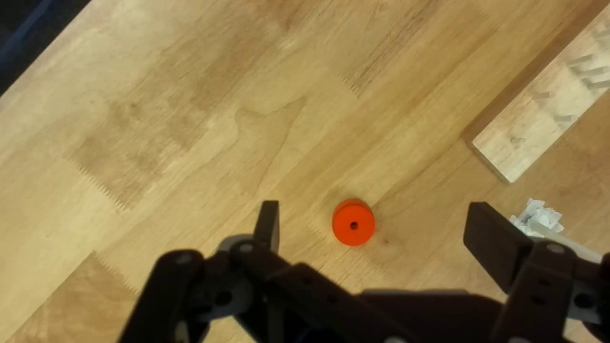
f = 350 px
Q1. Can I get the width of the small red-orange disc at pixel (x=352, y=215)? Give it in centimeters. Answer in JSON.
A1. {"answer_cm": 3.7}

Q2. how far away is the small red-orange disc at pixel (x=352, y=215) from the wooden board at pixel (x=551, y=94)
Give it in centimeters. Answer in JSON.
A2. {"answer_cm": 19.7}

